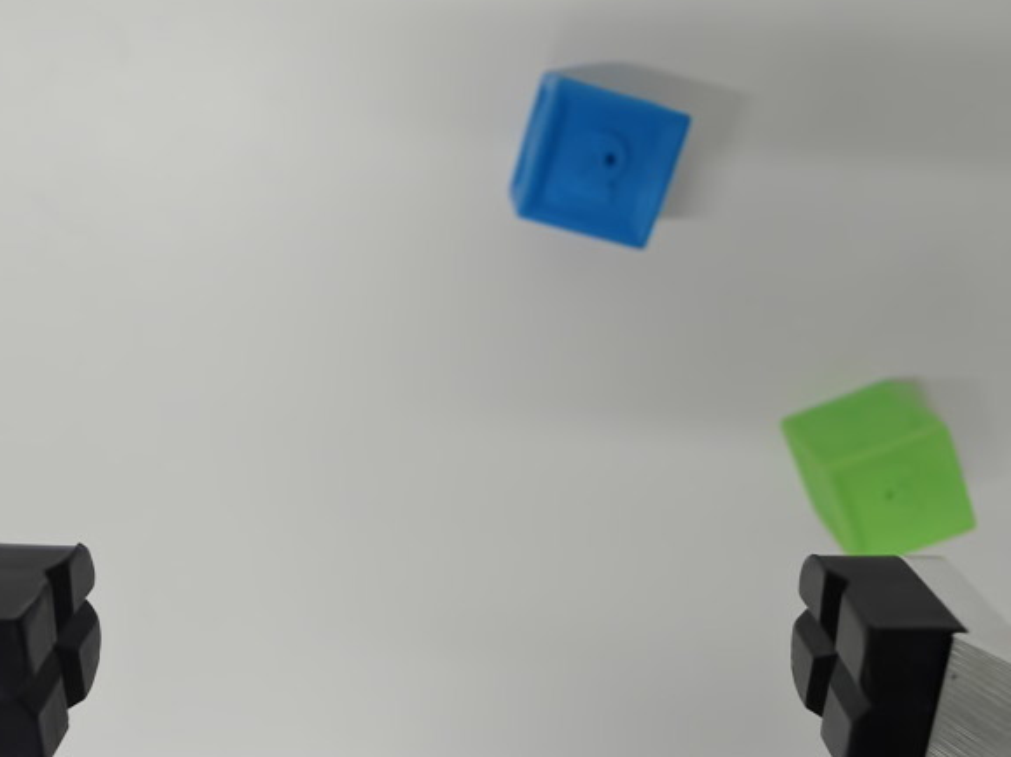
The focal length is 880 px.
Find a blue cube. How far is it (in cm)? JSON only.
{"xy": [599, 156], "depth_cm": 34.3}
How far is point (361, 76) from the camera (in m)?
0.38
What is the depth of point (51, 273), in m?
0.41
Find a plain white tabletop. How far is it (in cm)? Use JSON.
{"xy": [242, 268], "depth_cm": 40.8}
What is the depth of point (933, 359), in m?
0.42
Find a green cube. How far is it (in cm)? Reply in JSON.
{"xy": [880, 467], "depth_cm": 37.5}
